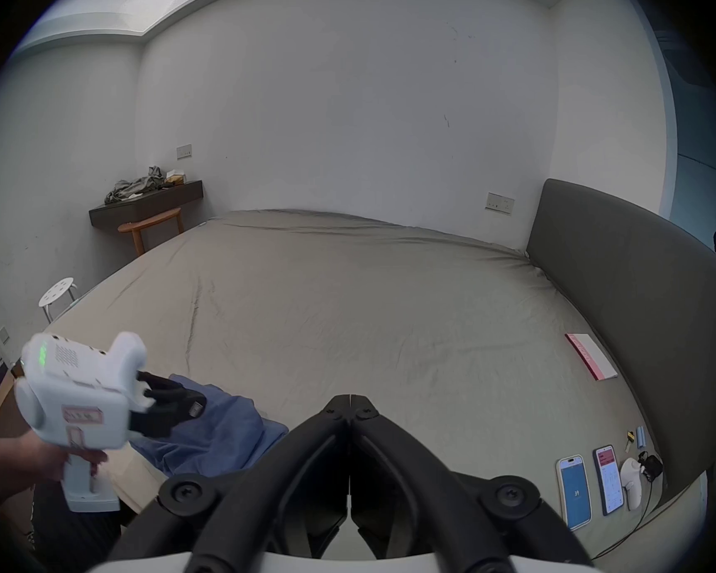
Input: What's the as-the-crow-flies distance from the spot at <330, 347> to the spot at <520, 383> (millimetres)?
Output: 446 mm
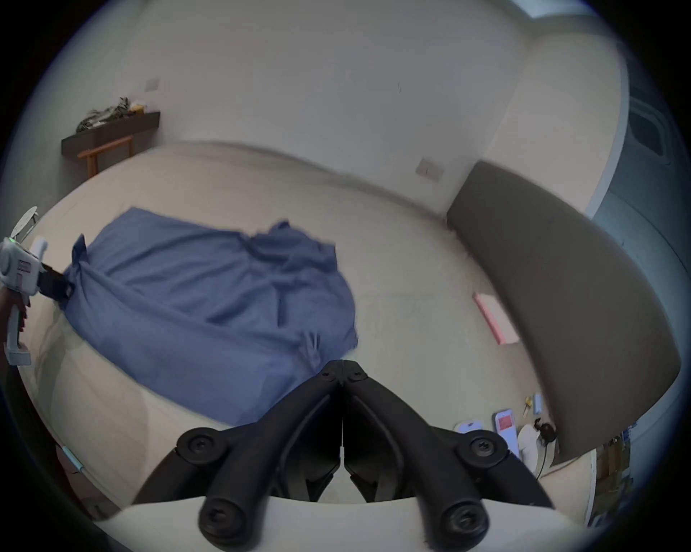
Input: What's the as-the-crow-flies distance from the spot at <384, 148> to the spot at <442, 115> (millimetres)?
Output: 433 mm
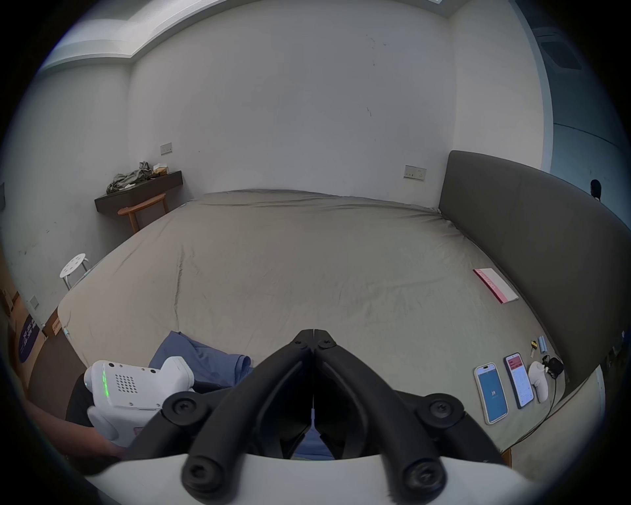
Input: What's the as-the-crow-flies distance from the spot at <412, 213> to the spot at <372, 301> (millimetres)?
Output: 904 mm
